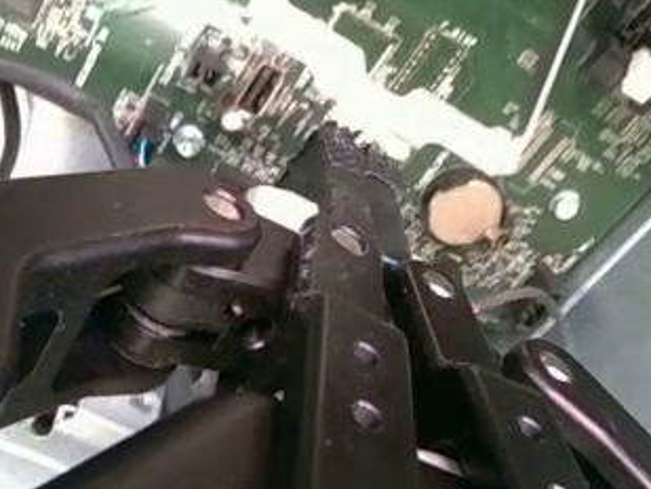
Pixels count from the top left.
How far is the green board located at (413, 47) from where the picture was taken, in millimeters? 200 millimeters
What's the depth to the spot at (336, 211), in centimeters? 13.8 centimeters
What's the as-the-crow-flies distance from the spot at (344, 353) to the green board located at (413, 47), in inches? 5.0 inches
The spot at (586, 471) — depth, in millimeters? 110 millimeters
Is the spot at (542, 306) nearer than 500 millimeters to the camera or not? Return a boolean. true
